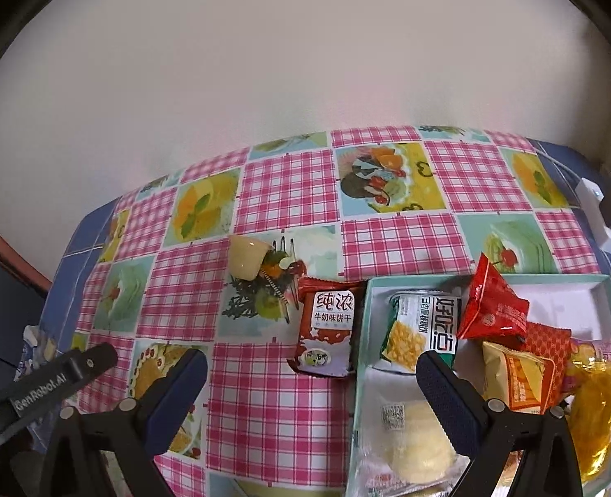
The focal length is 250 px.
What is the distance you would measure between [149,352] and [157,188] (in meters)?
0.295

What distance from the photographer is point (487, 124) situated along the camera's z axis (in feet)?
0.967

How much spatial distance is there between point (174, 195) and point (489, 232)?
0.437m

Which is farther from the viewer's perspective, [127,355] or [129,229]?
[129,229]

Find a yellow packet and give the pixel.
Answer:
(597,415)

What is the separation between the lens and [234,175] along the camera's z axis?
34.5 centimetres

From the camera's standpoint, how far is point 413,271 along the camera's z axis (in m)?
0.214

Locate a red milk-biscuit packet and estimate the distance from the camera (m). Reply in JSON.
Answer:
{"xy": [326, 332], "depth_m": 0.177}

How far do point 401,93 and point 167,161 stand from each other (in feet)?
1.312

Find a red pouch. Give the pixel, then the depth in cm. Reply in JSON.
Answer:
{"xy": [492, 310], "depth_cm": 13.1}

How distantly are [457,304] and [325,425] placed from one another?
135 millimetres

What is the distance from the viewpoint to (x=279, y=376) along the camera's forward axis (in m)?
0.187

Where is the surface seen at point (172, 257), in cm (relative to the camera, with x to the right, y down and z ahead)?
(-17.3, 0.9, 29.8)

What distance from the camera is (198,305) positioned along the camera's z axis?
0.808ft

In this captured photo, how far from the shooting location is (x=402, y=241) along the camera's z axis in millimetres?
234

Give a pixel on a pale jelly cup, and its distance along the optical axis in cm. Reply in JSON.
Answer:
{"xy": [246, 258], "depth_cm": 23.0}

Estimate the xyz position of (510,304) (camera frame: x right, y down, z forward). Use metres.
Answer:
(0.138, 0.033, 0.127)

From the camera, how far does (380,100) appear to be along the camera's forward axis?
30.4 cm

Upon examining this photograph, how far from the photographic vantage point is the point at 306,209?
0.922 ft

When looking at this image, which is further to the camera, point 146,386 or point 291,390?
point 146,386

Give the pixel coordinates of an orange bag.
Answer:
(519,376)

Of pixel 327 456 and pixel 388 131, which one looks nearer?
pixel 327 456

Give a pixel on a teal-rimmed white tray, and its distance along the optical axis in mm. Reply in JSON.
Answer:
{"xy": [365, 316], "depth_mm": 172}
